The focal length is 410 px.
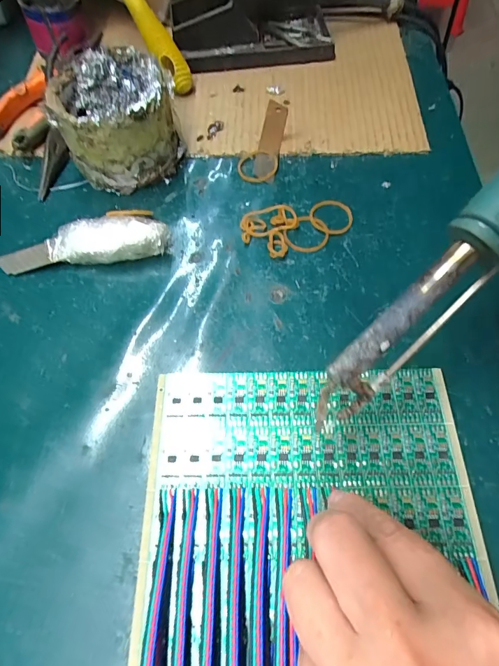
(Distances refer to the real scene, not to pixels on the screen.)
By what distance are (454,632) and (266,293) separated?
0.194 meters

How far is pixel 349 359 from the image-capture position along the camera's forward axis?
18.5 cm

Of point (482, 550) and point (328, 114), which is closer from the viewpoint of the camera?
point (482, 550)

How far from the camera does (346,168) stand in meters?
0.320

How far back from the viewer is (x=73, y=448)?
0.733 feet

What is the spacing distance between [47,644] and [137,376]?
0.132 meters

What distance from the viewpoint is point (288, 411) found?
0.230m

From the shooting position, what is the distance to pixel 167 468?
217 mm

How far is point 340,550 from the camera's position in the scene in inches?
5.53

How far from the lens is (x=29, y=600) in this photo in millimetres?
191

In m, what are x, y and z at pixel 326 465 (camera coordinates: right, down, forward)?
(0.041, 0.070, 0.215)

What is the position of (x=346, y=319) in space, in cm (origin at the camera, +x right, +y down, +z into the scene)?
(6.1, -0.9, 25.7)

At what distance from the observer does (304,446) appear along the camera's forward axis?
220mm

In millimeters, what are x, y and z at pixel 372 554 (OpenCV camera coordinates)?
(42, 76, 139)

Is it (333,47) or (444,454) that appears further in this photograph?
(333,47)

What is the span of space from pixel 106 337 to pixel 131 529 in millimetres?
114

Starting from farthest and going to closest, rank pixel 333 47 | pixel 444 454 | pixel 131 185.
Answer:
pixel 333 47 → pixel 131 185 → pixel 444 454

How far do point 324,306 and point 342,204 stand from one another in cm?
9.0

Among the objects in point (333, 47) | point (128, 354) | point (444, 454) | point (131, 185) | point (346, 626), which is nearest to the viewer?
point (346, 626)

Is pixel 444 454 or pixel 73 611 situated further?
pixel 444 454

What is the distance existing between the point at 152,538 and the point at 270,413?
0.087 meters

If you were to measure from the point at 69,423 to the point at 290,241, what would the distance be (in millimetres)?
185

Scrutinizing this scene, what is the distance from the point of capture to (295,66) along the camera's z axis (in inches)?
14.82
